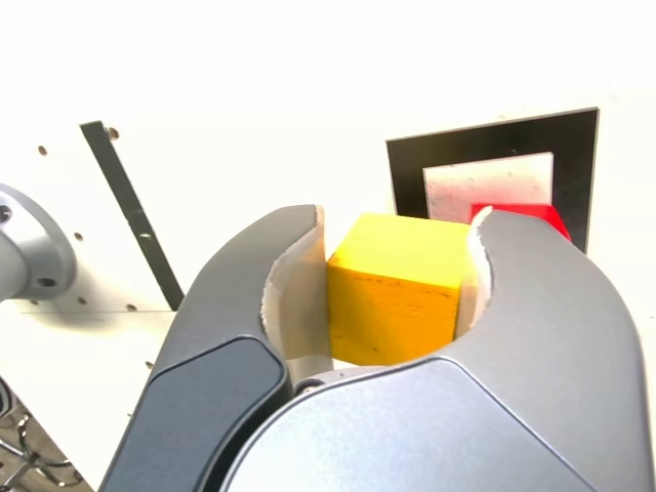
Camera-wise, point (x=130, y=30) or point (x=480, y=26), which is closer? Point (x=480, y=26) is in front.
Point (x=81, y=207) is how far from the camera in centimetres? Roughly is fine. Maybe 29 cm.
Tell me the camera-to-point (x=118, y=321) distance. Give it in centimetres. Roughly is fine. Close to 35 cm.
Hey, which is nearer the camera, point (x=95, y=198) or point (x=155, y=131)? point (x=155, y=131)
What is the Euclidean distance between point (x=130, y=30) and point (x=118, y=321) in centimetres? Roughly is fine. Around 24 cm, point to point.
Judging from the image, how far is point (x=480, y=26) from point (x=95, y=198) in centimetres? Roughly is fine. Straight line: 26 cm.
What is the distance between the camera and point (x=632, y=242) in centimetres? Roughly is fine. Its depth is about 20 cm.
